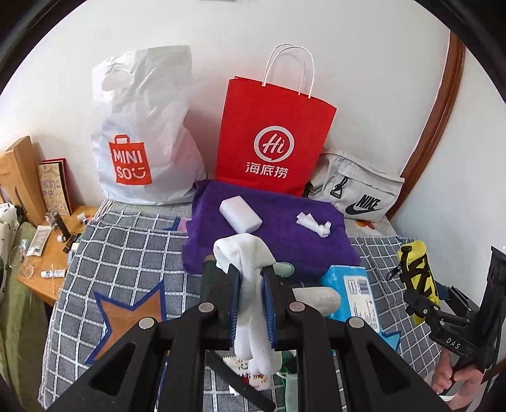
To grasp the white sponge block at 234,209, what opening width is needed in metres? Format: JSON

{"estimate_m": 0.056}

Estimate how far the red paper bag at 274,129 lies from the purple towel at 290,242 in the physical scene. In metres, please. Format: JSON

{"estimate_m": 0.237}

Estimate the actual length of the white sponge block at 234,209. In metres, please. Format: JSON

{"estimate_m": 0.086}

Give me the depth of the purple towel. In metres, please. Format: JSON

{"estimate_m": 0.408}

